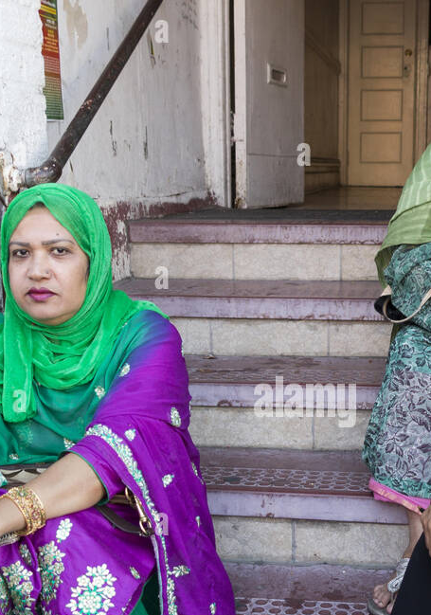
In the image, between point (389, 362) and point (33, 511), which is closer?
point (33, 511)

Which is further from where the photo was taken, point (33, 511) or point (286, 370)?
point (286, 370)

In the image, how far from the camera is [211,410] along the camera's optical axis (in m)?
2.93

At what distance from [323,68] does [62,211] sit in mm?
7540

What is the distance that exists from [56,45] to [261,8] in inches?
98.7

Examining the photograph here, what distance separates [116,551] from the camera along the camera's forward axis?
1.75 metres

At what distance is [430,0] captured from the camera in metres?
9.72

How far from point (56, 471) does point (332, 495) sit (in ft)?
3.32

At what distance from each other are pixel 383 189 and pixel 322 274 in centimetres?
618

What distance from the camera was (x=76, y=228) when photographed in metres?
1.96

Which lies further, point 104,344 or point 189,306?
point 189,306

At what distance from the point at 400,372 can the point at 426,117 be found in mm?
8063

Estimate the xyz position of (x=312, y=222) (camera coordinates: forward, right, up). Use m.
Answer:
(3.87, 0.42, 0.36)

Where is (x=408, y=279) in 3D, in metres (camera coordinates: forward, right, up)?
(2.50, 0.55, 0.08)

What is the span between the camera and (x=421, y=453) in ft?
7.66

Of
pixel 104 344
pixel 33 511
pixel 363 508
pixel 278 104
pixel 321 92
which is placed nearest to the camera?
pixel 33 511

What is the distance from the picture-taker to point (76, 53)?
3285 millimetres

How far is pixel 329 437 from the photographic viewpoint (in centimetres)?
287

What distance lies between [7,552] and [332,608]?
0.97 meters

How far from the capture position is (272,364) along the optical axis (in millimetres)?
3200

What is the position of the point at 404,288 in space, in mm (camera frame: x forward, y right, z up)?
(2514, 537, 54)

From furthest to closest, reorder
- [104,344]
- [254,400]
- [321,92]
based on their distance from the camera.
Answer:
1. [321,92]
2. [254,400]
3. [104,344]

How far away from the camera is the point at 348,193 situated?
29.2 ft
